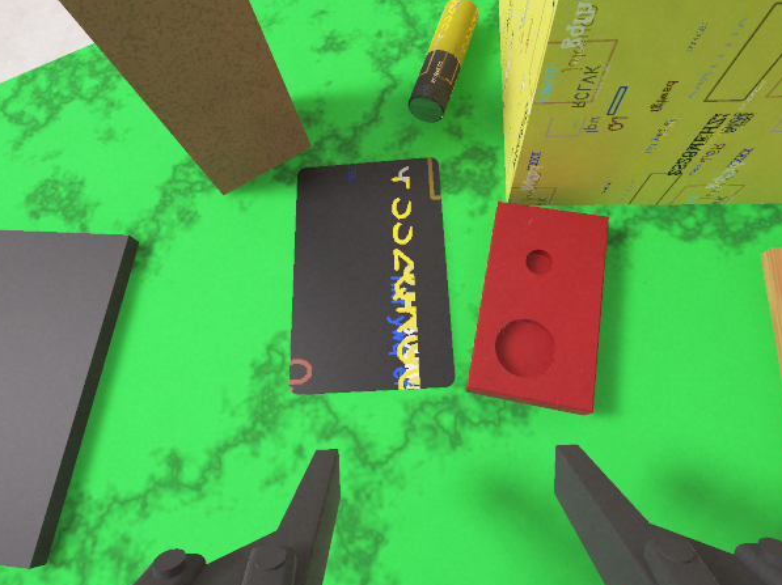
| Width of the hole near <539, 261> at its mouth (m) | 0.009 |
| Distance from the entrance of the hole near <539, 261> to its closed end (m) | 0.003 |
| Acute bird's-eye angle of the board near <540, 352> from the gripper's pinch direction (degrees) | 77 |
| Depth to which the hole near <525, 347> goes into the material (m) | 0.003 |
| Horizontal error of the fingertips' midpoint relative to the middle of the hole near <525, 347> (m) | 0.042 |
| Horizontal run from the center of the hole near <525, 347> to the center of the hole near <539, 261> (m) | 0.029 |
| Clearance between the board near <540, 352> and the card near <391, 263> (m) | 0.004 |
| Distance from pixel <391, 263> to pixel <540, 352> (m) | 0.058 |
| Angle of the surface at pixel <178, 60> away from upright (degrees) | 0 |
